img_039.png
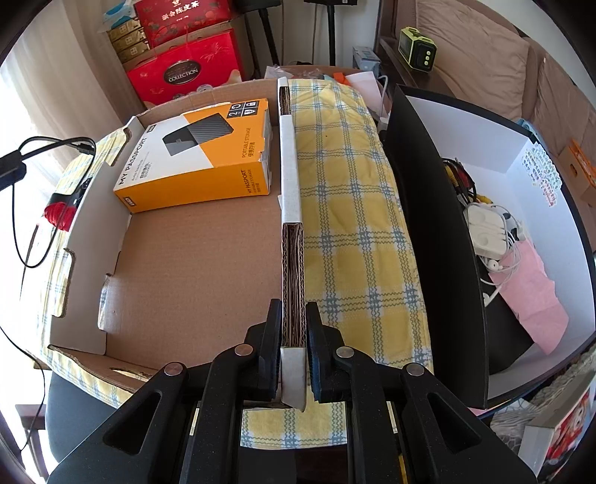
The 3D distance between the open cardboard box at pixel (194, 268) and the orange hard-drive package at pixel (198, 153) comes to 0.09 m.
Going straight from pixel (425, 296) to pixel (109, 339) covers 0.27 m.
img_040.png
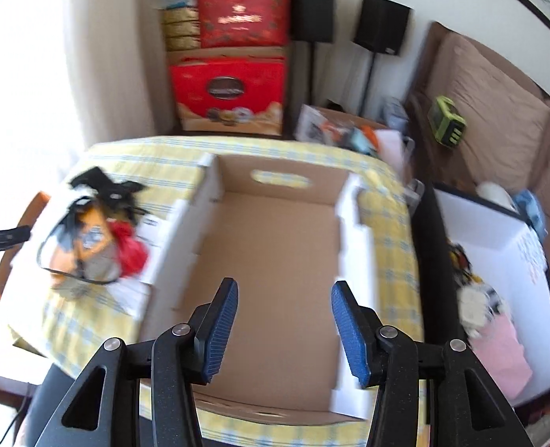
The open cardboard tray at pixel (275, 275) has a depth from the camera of 0.25 m.
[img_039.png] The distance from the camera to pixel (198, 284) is 0.16 m.
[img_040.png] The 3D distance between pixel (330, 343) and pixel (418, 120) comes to 0.72 m.
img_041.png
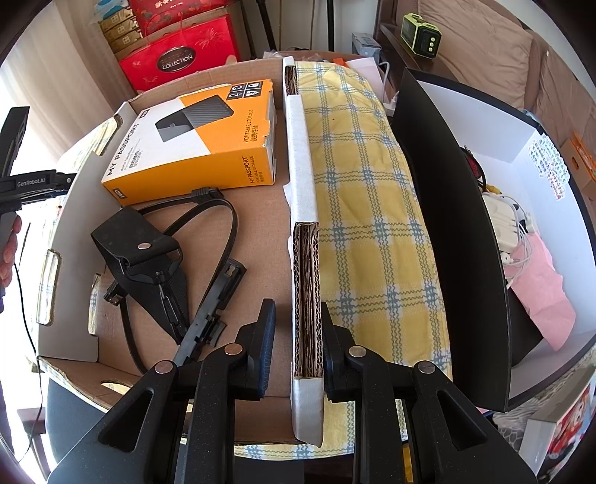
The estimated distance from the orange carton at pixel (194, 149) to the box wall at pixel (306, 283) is 0.11 m.
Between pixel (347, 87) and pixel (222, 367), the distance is 0.28 m.
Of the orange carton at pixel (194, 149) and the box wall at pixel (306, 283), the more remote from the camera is the orange carton.
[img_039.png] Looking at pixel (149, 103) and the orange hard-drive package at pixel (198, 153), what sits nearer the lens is the orange hard-drive package at pixel (198, 153).
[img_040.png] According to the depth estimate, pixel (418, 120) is 0.62 m from the camera.
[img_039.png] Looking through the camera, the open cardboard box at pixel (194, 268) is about 0.16 m away.
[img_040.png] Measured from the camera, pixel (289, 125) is 0.75 m away.
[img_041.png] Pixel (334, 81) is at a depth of 0.22 m.
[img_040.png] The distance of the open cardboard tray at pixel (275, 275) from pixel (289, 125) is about 0.62 m.
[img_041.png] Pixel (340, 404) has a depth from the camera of 0.11 m.
